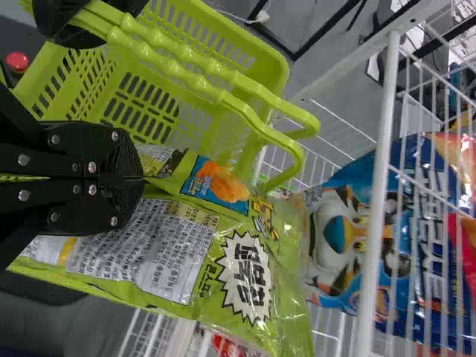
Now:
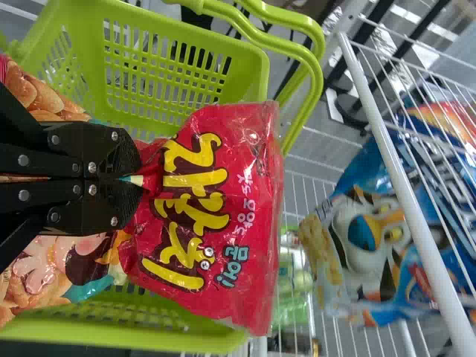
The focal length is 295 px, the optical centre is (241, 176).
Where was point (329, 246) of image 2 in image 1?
[305, 230]
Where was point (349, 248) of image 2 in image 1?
[320, 240]
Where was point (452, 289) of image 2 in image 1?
[368, 348]
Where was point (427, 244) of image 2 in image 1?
[367, 304]
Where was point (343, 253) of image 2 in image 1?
[314, 243]
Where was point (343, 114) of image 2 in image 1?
[380, 71]
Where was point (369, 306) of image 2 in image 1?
[318, 292]
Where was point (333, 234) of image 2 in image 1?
[312, 222]
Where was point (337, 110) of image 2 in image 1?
[376, 65]
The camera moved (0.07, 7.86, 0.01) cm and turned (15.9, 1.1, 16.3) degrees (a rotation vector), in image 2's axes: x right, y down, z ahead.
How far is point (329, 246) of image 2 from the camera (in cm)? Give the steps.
Same point in image 1: (305, 230)
Lens distortion: small
Without the rotation = (305, 230) rotated by (-15.9, -1.1, -16.3) degrees = (330, 298)
Disparity in y = 298 − 246 = 52 px
Pixels from centre = 298 − 176 = 122 px
Depth = (focal length × move down − pixels from centre × move ahead) ÷ disparity = (295 × 7.86 − 122 × 0.01) ÷ 52 = (2318.7 − 1.22) ÷ 52 = 2317.48 ÷ 52 = 44.6 cm
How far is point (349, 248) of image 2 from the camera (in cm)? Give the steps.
Same point in image 1: (320, 240)
Lens distortion: small
Without the rotation = (320, 240) rotated by (-15.9, -1.1, -16.3) degrees = (349, 304)
Disparity in y = 304 − 248 = 56 px
Pixels from centre = 304 − 176 = 128 px
Depth = (focal length × move down − pixels from centre × move ahead) ÷ disparity = (295 × 7.86 − 128 × 0.01) ÷ 56 = (2318.7 − 1.28) ÷ 56 = 2317.42 ÷ 56 = 41.4 cm
